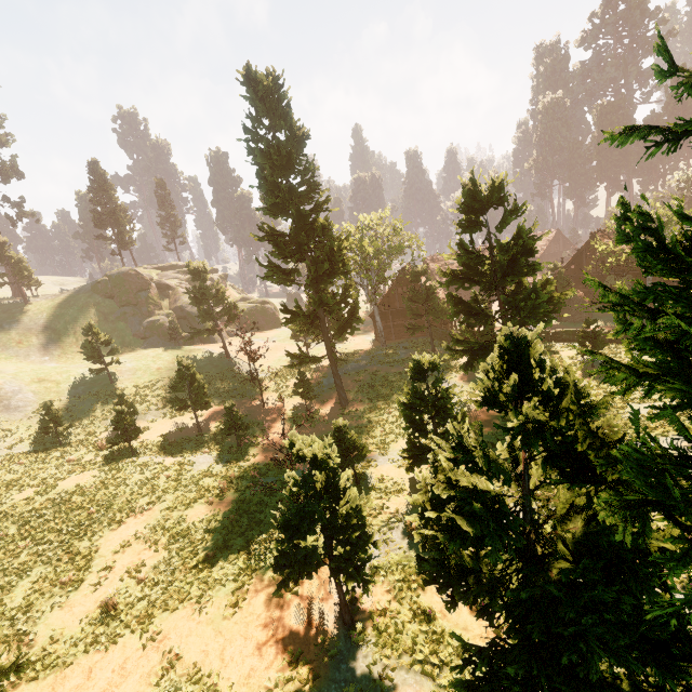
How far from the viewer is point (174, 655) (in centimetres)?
1037

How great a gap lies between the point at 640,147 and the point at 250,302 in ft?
289

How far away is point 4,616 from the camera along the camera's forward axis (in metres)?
12.2

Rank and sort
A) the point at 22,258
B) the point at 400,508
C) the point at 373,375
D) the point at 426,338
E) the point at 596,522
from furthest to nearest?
1. the point at 22,258
2. the point at 426,338
3. the point at 373,375
4. the point at 400,508
5. the point at 596,522

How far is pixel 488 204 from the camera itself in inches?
741

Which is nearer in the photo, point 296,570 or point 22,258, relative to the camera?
point 296,570

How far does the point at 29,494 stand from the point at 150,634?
43.8ft

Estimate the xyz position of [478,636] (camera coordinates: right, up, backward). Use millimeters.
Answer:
(3592, -7873, -9383)

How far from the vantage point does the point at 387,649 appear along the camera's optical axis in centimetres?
948

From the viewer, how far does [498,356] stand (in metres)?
5.44

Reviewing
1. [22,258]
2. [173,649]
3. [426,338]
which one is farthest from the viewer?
[22,258]

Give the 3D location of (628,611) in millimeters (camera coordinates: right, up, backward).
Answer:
(3722, -3494, -4555)

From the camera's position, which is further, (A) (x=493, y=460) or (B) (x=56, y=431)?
(B) (x=56, y=431)

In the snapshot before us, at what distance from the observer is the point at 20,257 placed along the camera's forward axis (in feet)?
145

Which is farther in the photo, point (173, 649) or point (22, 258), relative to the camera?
point (22, 258)

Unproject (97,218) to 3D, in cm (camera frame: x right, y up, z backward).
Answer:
(-3584, 1835, -4997)

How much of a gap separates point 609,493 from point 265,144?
25.1 meters

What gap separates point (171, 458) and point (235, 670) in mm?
15108

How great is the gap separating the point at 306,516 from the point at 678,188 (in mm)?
69137

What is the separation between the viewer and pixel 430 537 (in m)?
7.12

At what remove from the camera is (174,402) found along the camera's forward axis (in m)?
25.8

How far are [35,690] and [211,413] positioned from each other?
21.1 m

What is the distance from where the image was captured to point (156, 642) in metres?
11.0
